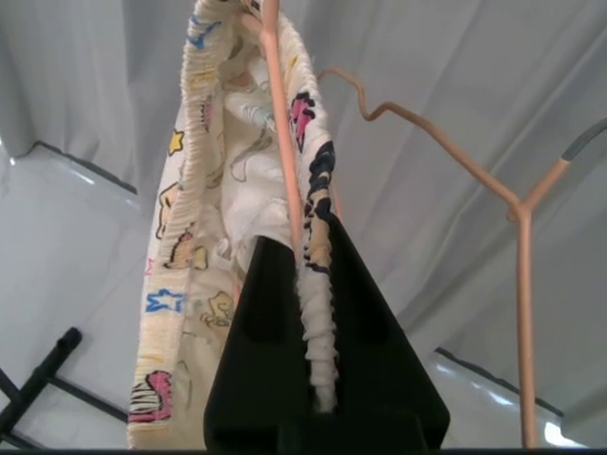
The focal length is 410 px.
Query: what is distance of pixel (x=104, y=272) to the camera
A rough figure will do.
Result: It's roughly 115 cm from the lens.
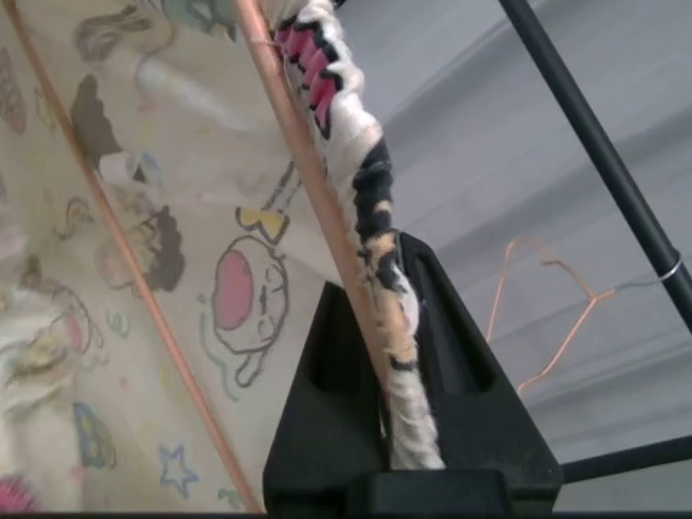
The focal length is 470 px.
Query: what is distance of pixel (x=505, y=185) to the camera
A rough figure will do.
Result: It's roughly 120 cm from the lens.
